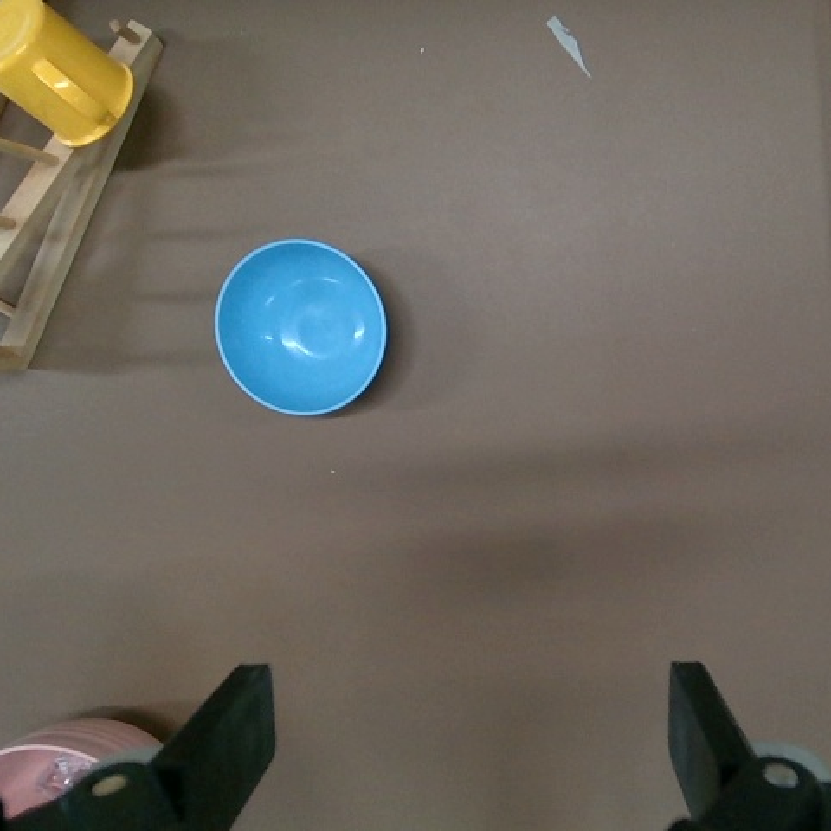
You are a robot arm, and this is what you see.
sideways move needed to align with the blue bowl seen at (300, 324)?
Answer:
Left by 169 millimeters
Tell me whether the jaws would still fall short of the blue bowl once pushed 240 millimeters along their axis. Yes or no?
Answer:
Yes
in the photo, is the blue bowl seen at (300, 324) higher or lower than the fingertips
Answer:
Higher
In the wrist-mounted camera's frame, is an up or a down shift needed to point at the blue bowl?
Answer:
Up
